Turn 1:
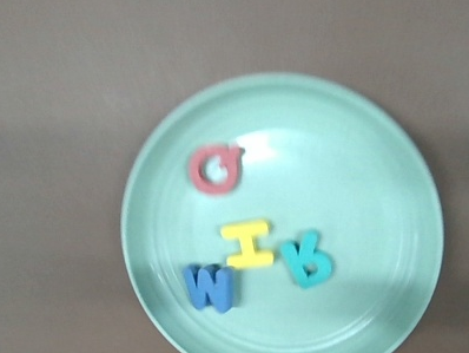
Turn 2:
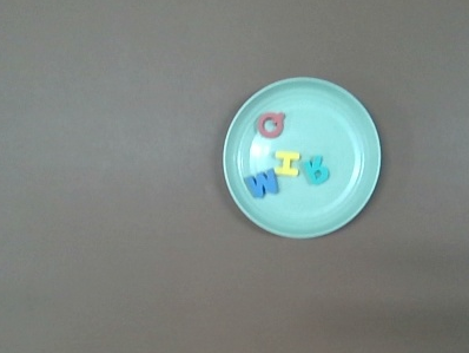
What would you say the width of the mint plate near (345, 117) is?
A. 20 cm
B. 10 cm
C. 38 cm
A
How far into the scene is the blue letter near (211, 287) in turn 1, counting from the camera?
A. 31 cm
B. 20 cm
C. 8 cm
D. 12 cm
A
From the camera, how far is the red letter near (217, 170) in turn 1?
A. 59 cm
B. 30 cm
B
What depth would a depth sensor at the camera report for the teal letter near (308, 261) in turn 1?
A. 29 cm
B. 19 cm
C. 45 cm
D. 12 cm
A
